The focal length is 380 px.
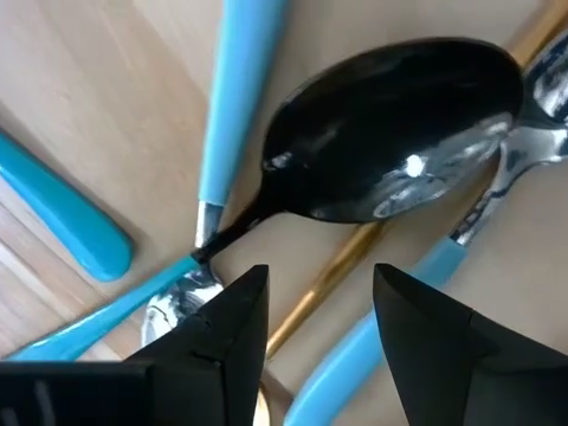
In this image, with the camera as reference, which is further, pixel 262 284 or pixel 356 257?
pixel 356 257

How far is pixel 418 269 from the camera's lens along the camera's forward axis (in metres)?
0.117

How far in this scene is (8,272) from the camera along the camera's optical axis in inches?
5.25

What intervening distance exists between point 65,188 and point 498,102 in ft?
0.401

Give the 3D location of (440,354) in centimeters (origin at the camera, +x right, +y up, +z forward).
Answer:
(2.8, -2.6, 6.9)

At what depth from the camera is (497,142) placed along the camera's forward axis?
0.295 feet

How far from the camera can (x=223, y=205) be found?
0.118m

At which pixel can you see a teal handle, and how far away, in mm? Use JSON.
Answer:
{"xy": [131, 295], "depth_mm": 129}

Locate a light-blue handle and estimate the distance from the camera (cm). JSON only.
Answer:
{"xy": [439, 263], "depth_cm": 11.5}

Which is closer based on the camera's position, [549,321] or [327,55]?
[327,55]

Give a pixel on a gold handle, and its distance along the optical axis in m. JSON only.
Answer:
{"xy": [341, 266], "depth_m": 0.122}

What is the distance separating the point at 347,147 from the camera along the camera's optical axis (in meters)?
0.091

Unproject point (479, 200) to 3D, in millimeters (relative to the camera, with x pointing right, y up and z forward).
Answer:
(58, 4, 111)

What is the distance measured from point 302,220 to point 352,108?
0.041 meters

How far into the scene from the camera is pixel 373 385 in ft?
0.454

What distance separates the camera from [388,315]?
0.304 feet

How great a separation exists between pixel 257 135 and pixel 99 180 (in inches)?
1.99

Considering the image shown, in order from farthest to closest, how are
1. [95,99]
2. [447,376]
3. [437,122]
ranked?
1. [95,99]
2. [437,122]
3. [447,376]

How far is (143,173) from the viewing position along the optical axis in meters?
0.117

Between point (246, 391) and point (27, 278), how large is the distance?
0.332ft
